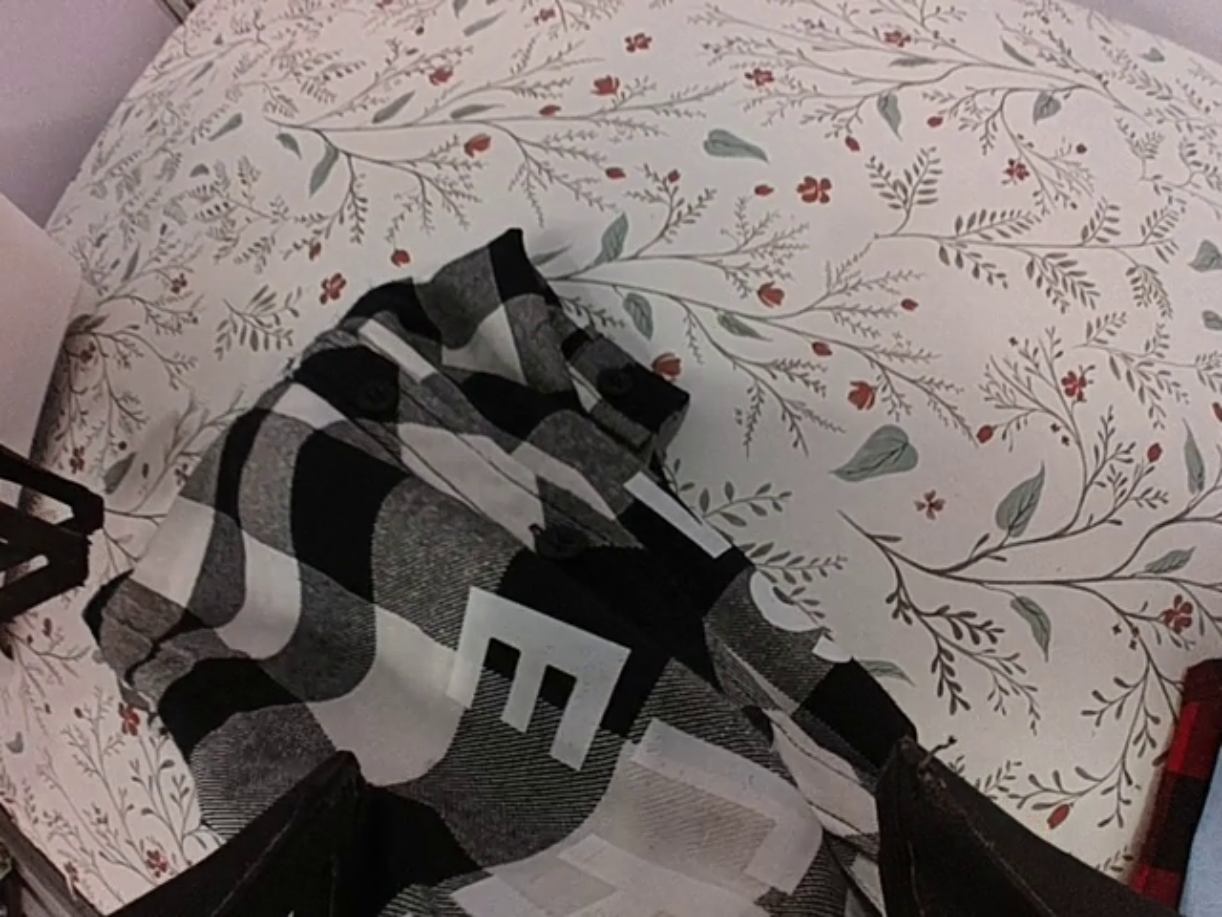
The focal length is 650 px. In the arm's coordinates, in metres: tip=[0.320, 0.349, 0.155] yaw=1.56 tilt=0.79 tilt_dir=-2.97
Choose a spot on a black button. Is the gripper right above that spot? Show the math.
Black button: at (613, 381)
Where the gripper would land: (692, 723)
Offset right in the picture ≈ -0.020 m
Offset up in the picture ≈ 0.121 m
Picture right, in the arm's axes = (cos(yaw), sin(yaw)) = (cos(1.56), sin(1.56)) = (0.011, 1.000)
Picture up, in the arm's axes = (-sin(yaw), cos(yaw)) = (-1.000, 0.011)
Move = offset right × picture right + offset up × picture up = -0.020 × (0.011, 1.000) + 0.121 × (-1.000, 0.011) = (-0.121, -0.019) m
Target = tip + move = (0.320, 0.349) + (-0.121, -0.019) = (0.199, 0.330) m
Distance to move = √((-0.121)² + (-0.019)²) = 0.122 m
Lined up (within 0.02 m)? 0.122 ≥ 0.02, so no
